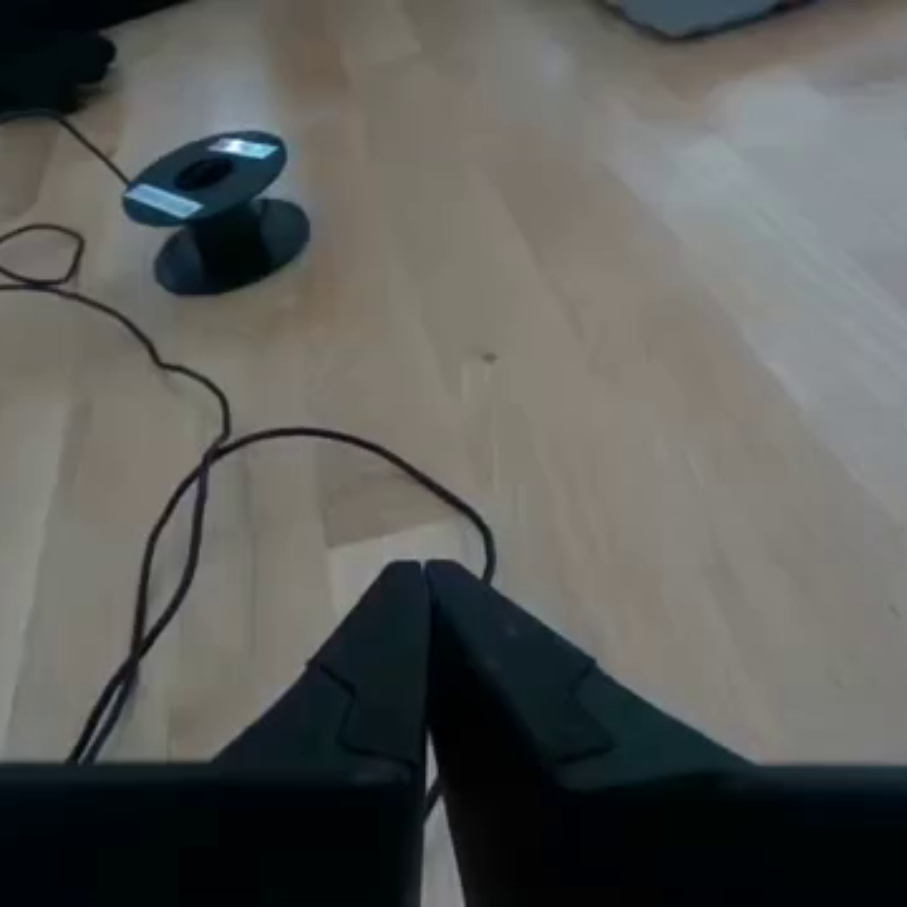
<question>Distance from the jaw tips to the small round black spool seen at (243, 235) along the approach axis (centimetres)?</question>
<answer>24.2</answer>
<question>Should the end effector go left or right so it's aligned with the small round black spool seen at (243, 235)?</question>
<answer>left</answer>
